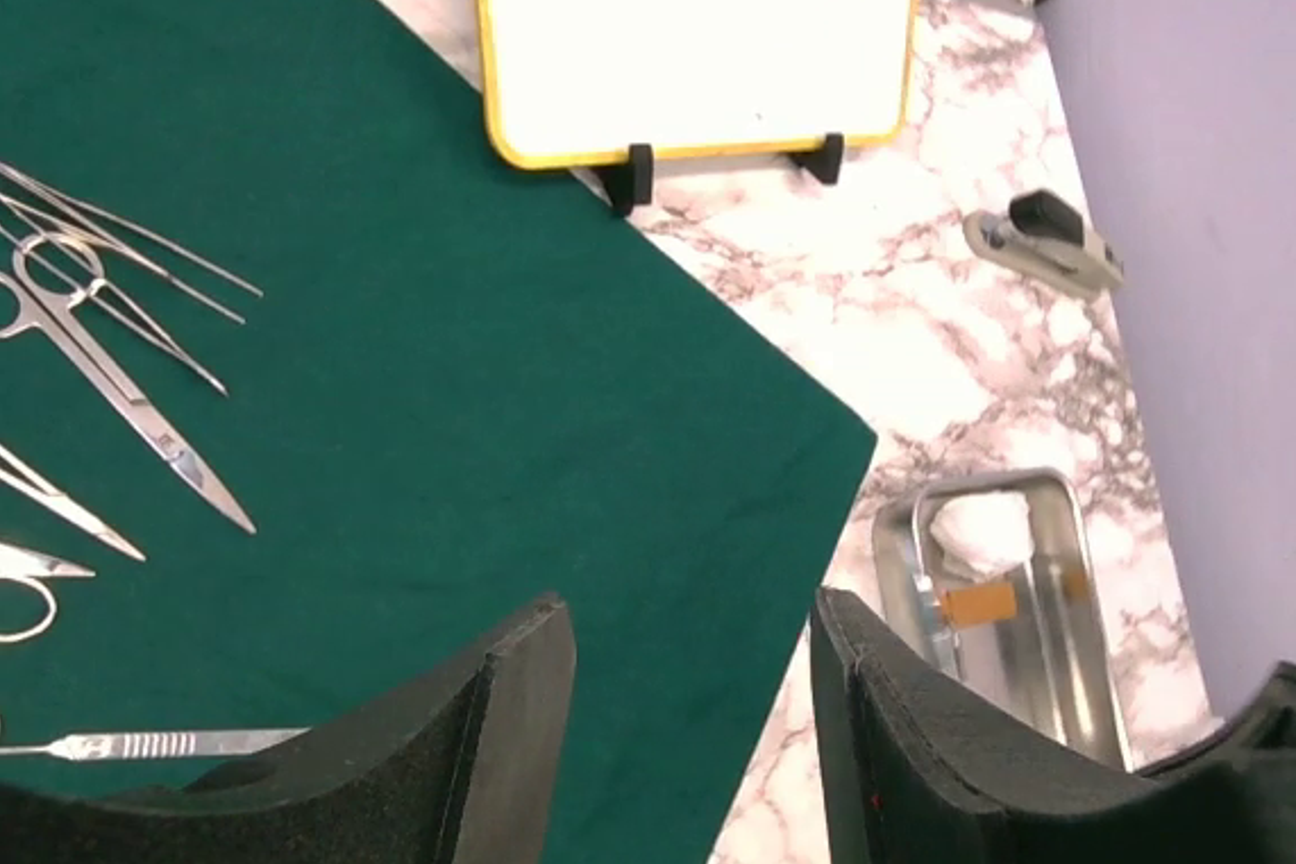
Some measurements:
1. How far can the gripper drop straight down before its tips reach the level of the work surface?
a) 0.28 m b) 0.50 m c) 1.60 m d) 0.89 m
a
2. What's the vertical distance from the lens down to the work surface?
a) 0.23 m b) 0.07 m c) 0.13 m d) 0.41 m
d
